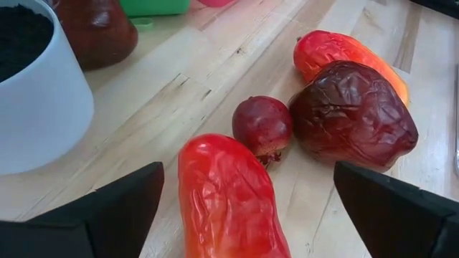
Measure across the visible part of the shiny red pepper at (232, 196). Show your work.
Physical span ≈ 5.2 cm
Edges: (180, 202), (274, 193)
Apparent span = √((274 − 180)² + (202 − 193)²) = 94 px
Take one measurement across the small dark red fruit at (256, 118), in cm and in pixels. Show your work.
Physical span ≈ 4.8 cm
Edges: (240, 103), (286, 146)
Apparent span = √((286 − 240)² + (146 − 103)²) = 63 px
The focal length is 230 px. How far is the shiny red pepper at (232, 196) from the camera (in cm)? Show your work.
Distance from the camera = focal length × physical span ÷ apparent span = 230 × 5.2 ÷ 94 = 12.7 cm
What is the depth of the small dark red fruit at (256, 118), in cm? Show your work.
Distance from the camera = focal length × physical span ÷ apparent span = 230 × 4.8 ÷ 63 = 17.5 cm
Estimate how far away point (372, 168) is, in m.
0.17
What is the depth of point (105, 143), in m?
0.18
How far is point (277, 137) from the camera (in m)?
0.17
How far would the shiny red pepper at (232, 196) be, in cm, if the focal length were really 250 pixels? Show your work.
Distance from the camera = focal length × physical span ÷ apparent span = 250 × 5.2 ÷ 94 = 13.8 cm
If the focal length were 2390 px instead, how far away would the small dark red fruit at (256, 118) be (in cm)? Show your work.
Distance from the camera = focal length × physical span ÷ apparent span = 2390 × 4.8 ÷ 63 = 182.1 cm
